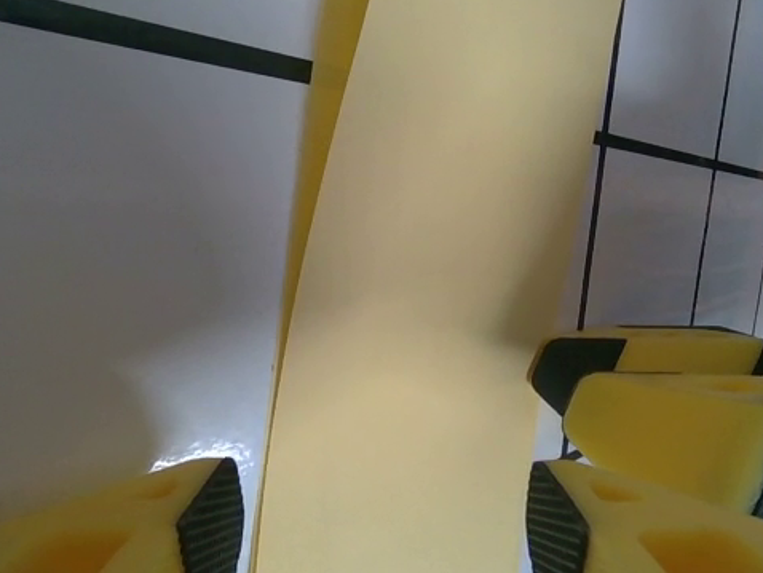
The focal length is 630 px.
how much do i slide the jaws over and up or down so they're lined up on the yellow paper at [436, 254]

1.2cm right; 1.1cm up

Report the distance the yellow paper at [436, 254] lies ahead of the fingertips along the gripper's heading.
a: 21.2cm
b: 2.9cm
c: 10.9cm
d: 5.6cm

d

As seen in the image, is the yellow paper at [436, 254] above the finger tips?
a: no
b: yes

b

